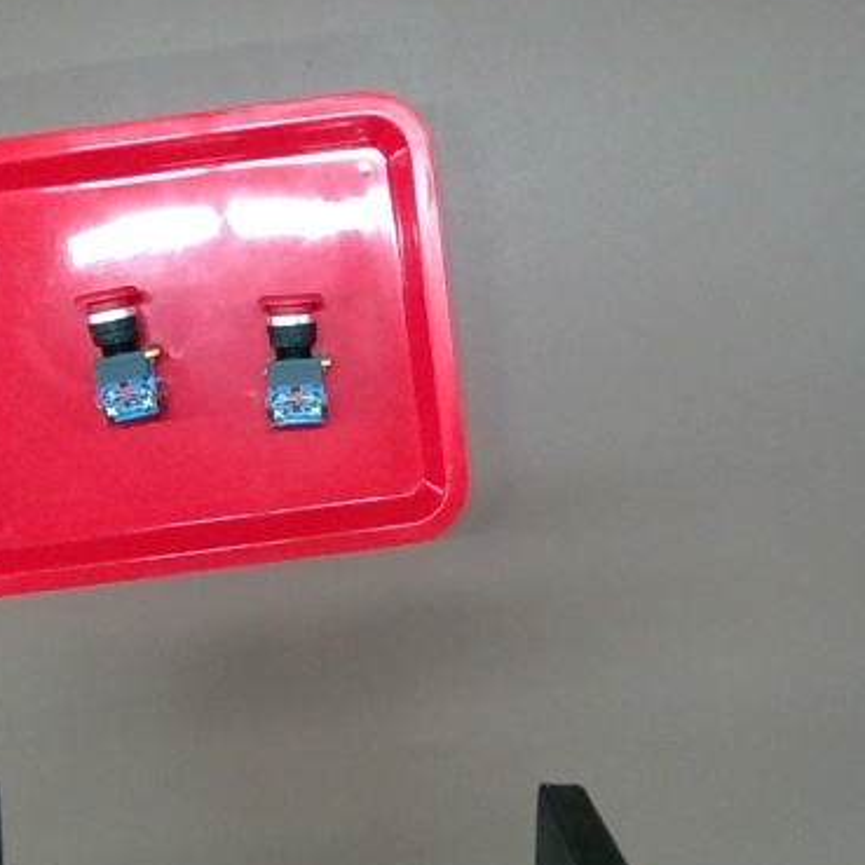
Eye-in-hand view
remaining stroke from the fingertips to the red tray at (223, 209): 39.6 cm
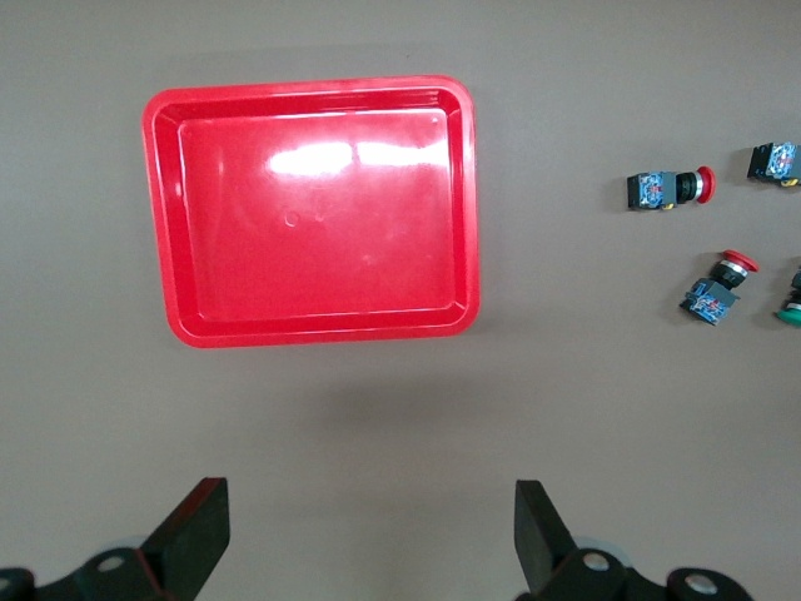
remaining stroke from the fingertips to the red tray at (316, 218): 36.8 cm
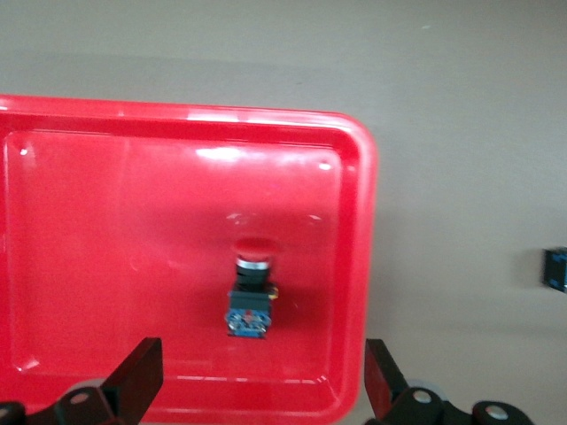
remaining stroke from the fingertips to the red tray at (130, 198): 13.3 cm
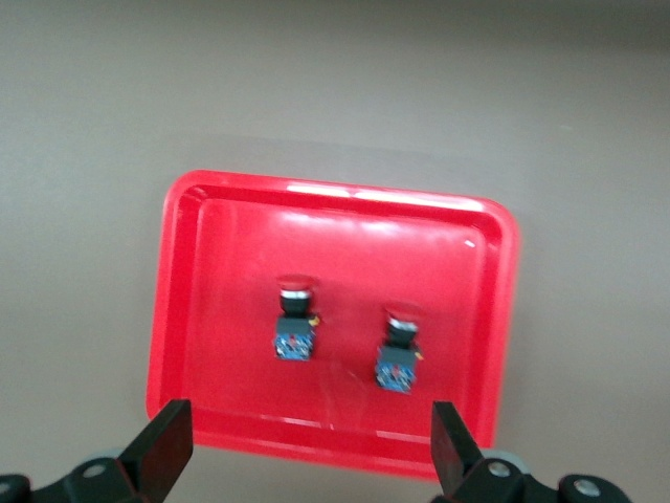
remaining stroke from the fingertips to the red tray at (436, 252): 23.3 cm
